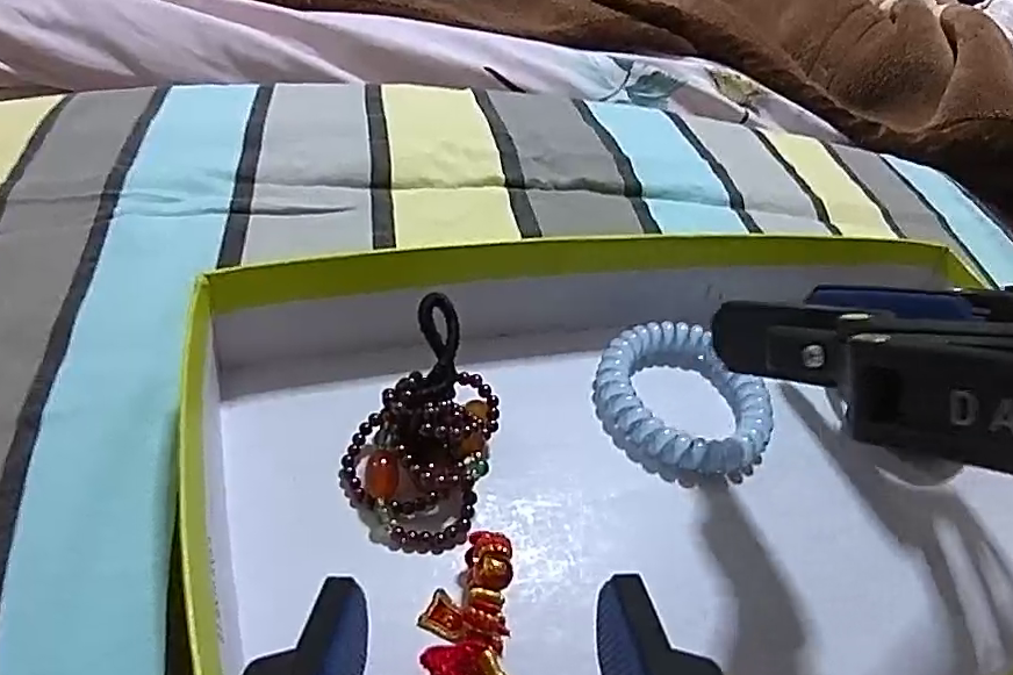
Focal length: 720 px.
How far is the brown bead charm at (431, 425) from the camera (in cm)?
16.6
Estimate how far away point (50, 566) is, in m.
0.143
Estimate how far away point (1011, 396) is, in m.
0.085
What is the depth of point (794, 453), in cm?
19.6
